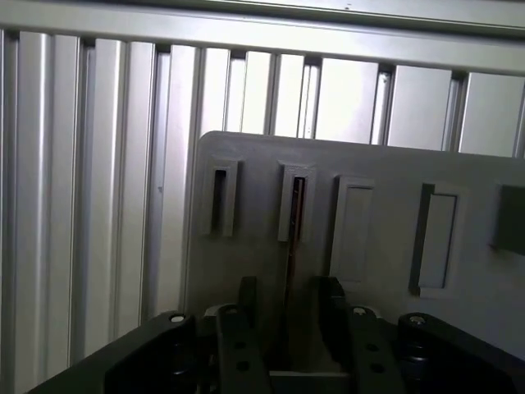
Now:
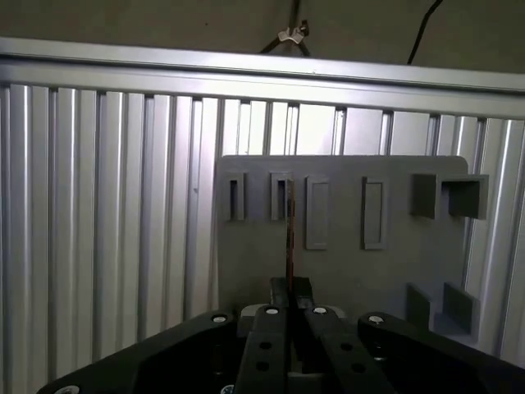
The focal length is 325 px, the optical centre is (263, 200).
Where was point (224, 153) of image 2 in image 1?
[205, 130]
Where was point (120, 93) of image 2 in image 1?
[43, 35]
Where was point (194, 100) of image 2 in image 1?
[157, 50]
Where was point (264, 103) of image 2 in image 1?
[268, 56]
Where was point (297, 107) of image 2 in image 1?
[318, 63]
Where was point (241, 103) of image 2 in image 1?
[232, 54]
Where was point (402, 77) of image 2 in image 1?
[486, 19]
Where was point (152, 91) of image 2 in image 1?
[95, 32]
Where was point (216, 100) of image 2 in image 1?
[192, 50]
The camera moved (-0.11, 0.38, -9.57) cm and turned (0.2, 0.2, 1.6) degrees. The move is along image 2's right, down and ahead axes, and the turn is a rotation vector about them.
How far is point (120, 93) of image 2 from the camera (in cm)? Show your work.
Match in image 1: (43, 35)
Lens distortion: small
With the camera's turn undone = (43, 35) rotated by (-0.2, -0.2, -1.6) degrees = (37, 42)
Shift in x = 37 - 120 = -83 px
Pixels from centre = 37 - 263 = -226 px
Depth = (focal length · move right - pixels from centre · move ahead) / shift = (325 · (-0.11) - (-226) · (-9.57)) / (-83) = (-35.75 - 2162.82) / (-83) = -2198.57 / (-83) = 26.5 cm
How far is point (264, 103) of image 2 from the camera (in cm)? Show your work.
Match in image 1: (268, 56)
Lens distortion: small
With the camera's turn undone = (268, 56) rotated by (-0.2, -0.2, -1.6) degrees = (263, 57)
Shift in y = 57 - 103 = -46 px
Pixels from centre = 57 - 200 = -143 px
Depth = (focal length · move down - pixels from centre · move ahead) / shift = (325 · 0.38 - (-143) · (-9.57)) / (-46) = (123.5 - 1368.51) / (-46) = -1245.01 / (-46) = 27.1 cm
